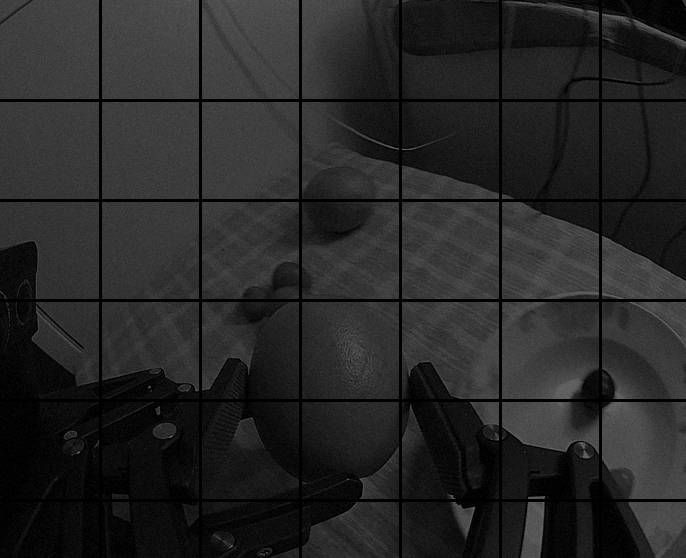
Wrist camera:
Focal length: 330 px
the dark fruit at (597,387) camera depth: 0.138 m
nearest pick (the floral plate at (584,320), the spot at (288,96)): the floral plate at (584,320)
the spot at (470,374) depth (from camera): 0.160 m
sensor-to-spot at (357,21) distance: 0.398 m
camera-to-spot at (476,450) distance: 0.070 m
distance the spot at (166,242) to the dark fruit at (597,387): 0.455 m
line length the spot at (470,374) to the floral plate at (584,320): 0.090 m
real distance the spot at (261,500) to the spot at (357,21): 0.568 m
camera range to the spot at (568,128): 0.301 m
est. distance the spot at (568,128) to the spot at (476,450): 0.404 m
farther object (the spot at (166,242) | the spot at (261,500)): the spot at (166,242)
